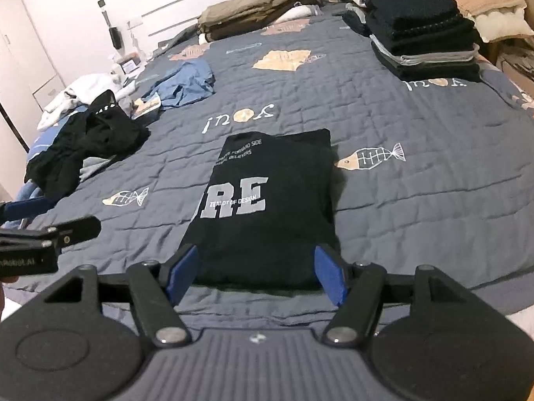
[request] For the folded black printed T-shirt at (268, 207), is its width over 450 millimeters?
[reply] No.
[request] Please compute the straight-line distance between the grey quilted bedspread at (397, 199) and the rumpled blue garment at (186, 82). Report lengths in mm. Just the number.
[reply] 861
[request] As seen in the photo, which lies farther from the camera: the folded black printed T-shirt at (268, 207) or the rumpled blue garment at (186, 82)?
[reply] rumpled blue garment
